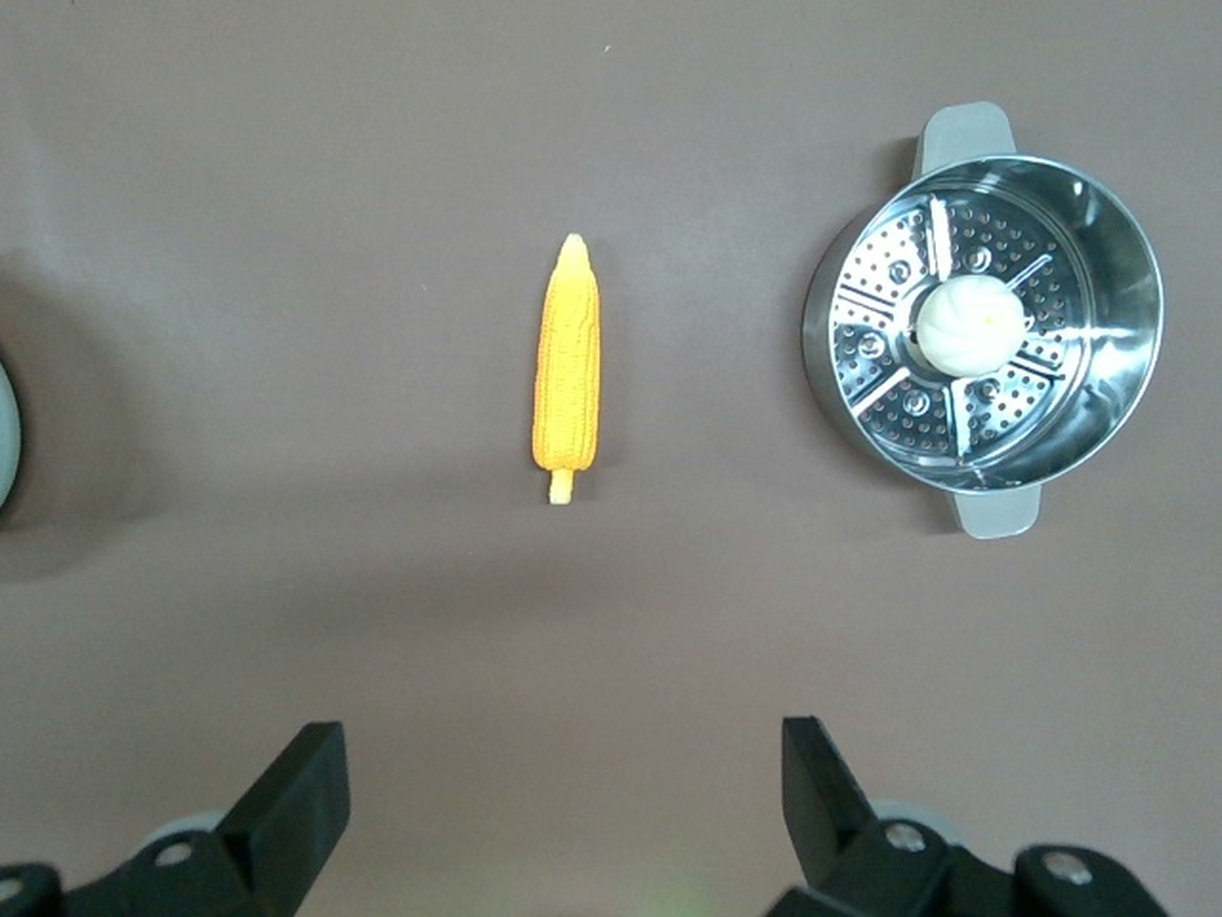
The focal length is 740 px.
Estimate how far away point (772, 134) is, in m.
0.569
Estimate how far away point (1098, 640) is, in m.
0.627
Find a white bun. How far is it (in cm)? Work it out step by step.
Pixel: (967, 321)
Endpoints: (970, 276), (970, 379)
Size in the image = 379 - 276 = 103 px
Physical size ≈ 7.7 cm
Distance = focal length · physical size / size in the image = 740 · 7.7 / 103 = 55.3 cm
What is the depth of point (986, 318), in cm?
54.3
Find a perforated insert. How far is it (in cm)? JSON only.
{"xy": [1043, 306], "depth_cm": 58.0}
